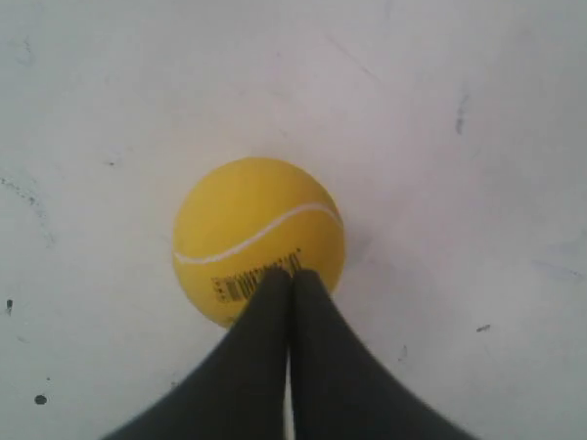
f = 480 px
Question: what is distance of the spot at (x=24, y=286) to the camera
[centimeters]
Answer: ~18.7 cm

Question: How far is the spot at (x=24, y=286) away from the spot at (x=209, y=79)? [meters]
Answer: ~0.106 m

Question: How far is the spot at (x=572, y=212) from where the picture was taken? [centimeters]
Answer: ~23.6 cm

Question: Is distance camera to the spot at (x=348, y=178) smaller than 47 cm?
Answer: Yes

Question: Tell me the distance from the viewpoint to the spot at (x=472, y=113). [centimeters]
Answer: ~21.4 cm

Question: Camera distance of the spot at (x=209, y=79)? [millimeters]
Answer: ~186 mm

